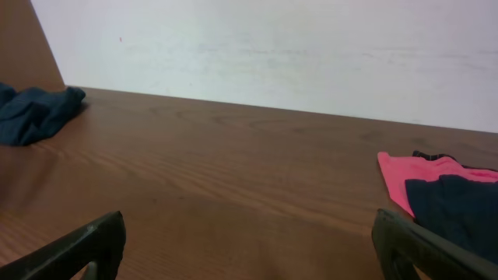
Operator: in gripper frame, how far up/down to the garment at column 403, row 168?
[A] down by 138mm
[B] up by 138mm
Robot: A
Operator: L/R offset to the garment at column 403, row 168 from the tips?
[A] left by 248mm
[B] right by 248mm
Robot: B
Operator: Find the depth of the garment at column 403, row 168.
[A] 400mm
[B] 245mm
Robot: A
